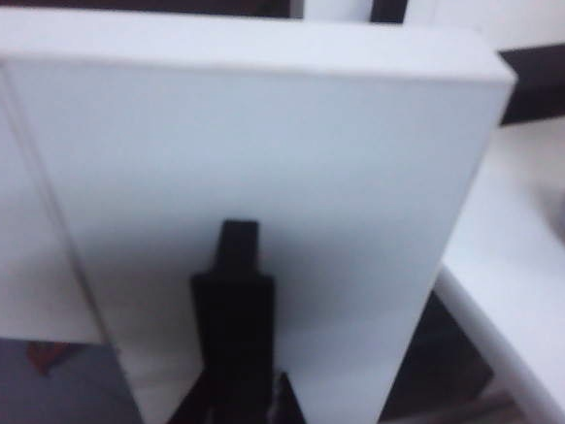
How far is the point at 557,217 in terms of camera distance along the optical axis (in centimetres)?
18.7

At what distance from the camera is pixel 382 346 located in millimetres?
88

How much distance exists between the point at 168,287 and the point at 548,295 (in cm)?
14.1

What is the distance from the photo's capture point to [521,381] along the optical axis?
137mm

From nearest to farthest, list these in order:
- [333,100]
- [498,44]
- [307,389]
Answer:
[333,100]
[307,389]
[498,44]

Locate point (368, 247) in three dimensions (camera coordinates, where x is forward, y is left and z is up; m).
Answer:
(0.070, -0.014, -0.006)

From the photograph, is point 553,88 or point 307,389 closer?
point 307,389

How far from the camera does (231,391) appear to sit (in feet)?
0.26

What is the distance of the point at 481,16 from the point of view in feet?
0.79

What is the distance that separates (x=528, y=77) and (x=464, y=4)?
72 millimetres

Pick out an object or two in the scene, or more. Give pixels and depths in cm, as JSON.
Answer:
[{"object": "handle", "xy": [235, 298], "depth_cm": 6.2}]

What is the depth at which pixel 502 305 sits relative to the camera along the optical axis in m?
0.15

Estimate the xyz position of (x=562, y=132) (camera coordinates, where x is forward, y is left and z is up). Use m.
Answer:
(0.242, -0.152, 0.043)

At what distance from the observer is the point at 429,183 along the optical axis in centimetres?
6.2

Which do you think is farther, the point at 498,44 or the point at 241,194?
the point at 498,44

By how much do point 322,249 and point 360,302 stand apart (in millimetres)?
16

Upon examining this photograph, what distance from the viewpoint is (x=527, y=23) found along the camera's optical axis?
257 millimetres
